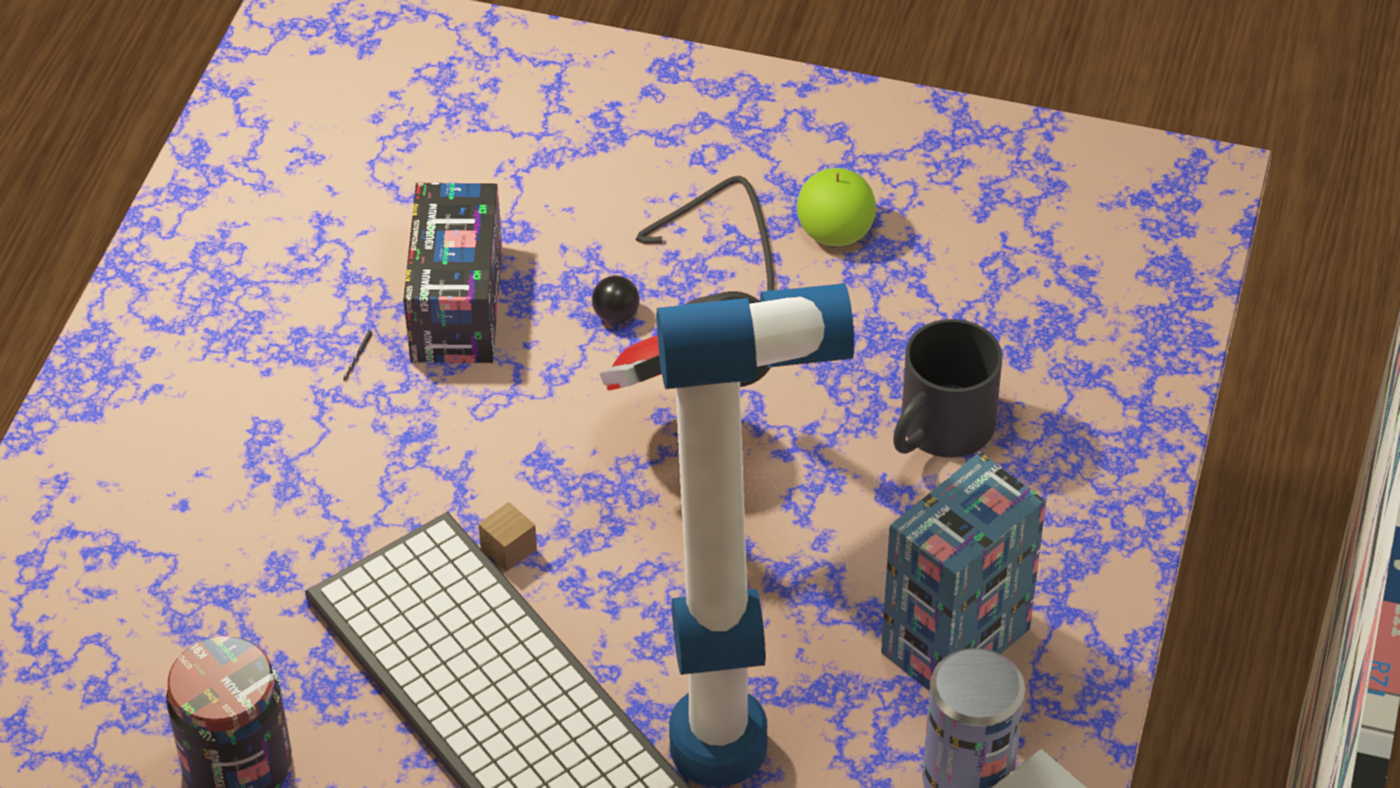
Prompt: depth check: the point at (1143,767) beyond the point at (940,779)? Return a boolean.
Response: true

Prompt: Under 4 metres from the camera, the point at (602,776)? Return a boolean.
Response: true

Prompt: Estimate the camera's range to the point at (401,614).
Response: The z-distance from the camera to the point at (401,614) is 2.37 metres.

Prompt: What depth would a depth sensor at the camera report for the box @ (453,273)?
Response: Measured from the camera, the box @ (453,273) is 2.51 metres away.

